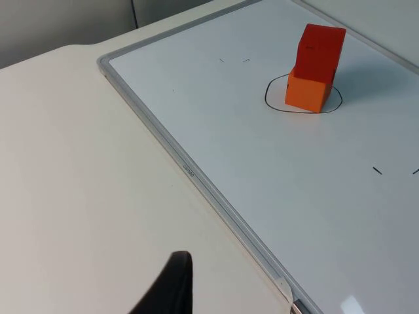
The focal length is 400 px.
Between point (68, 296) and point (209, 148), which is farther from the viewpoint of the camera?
point (209, 148)

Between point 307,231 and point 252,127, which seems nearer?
point 307,231

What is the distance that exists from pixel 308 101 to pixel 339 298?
264 mm

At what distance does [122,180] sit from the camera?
0.499m

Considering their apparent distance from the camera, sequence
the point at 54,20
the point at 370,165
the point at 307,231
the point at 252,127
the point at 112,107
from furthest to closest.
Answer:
the point at 54,20
the point at 112,107
the point at 252,127
the point at 370,165
the point at 307,231

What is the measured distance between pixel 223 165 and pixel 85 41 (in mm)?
432

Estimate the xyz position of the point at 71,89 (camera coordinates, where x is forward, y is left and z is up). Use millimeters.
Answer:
(622, 215, 116)

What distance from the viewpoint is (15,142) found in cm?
55.3

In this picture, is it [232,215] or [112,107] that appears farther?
[112,107]

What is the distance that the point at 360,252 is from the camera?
0.417 metres

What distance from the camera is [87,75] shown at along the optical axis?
0.643 metres

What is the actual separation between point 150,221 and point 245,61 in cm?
31.7

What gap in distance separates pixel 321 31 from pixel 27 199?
0.413 m

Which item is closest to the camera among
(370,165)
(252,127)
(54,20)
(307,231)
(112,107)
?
(307,231)

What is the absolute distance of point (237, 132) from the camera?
1.766 feet

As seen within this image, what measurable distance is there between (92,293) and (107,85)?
336mm

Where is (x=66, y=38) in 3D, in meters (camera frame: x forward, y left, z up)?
(0.741, 0.264, 0.231)

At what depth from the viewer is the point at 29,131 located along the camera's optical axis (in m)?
0.567

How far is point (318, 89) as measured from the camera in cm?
52.1

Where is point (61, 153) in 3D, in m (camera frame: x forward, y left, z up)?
(0.535, 0.199, 0.015)

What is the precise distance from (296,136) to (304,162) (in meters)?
0.045

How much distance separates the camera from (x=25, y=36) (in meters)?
0.701

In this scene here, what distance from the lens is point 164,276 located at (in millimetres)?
94
